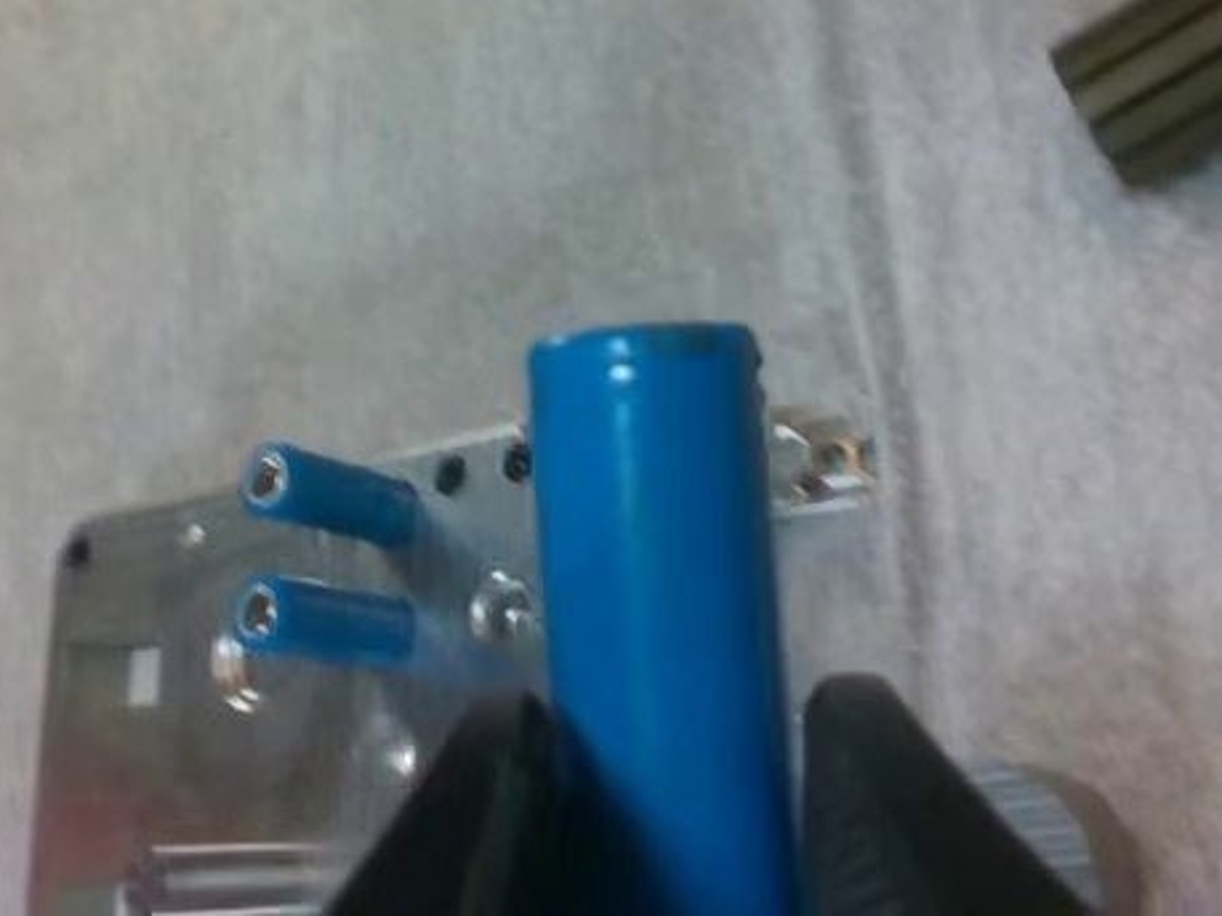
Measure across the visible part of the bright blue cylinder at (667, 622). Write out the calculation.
True span: about 1.5 cm
Edge pixels: (543, 632), (776, 615)
Span in the image = sqrt((776 - 543)^2 + (632 - 615)^2) = 234 px
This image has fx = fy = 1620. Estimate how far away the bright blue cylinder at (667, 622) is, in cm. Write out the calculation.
Depth = focal length * true span / span in the image = 1620 * 1.5 / 234 = 10.4 cm
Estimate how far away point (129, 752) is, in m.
0.453
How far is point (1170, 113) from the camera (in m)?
0.364
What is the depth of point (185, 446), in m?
0.558
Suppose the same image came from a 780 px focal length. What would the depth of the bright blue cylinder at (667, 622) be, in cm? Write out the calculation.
Depth = focal length * true span / span in the image = 780 * 1.5 / 234 = 5.0 cm
